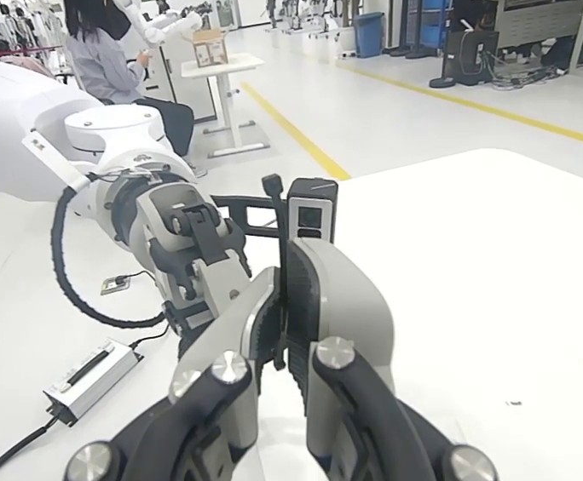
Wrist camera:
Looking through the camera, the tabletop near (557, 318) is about 377mm away.
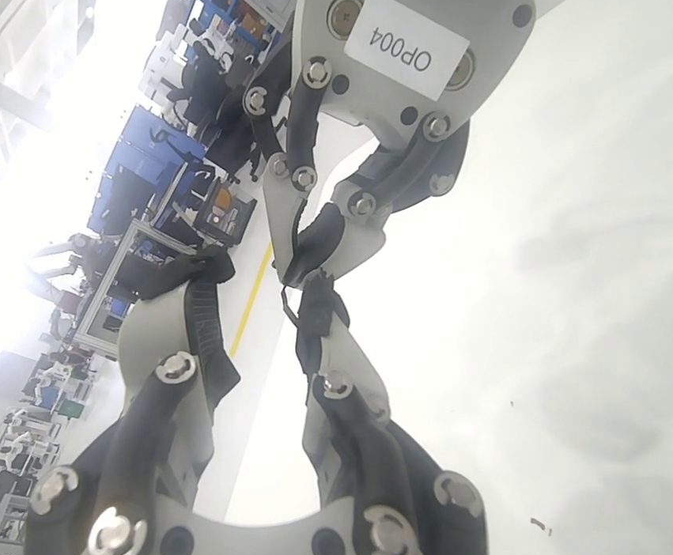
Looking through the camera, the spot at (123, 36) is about 5323mm away.
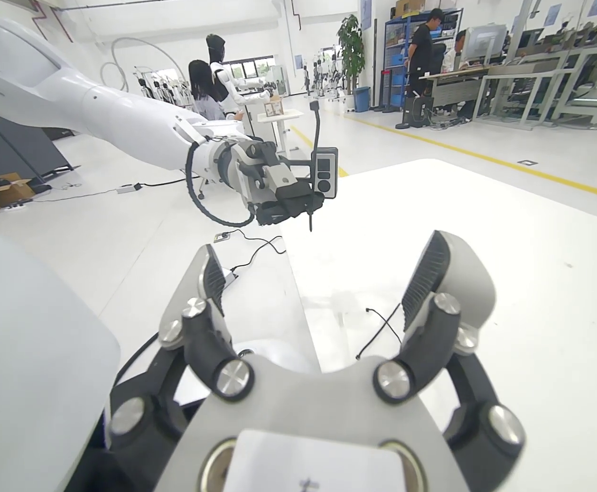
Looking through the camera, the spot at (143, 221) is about 2292mm away.
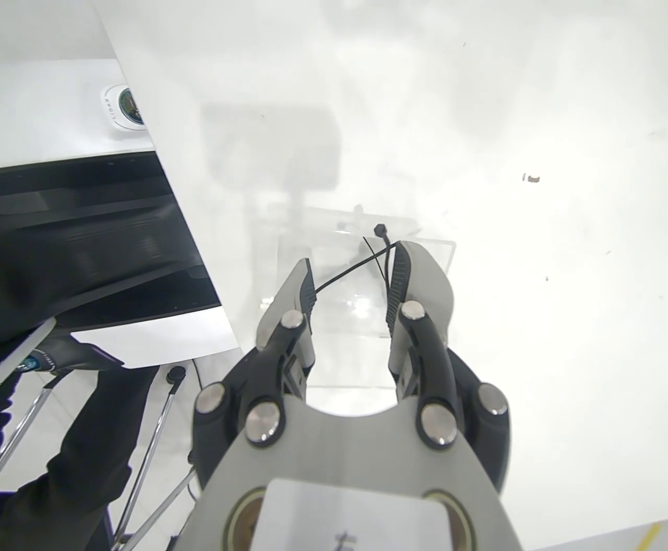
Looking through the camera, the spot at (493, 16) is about 116mm away.
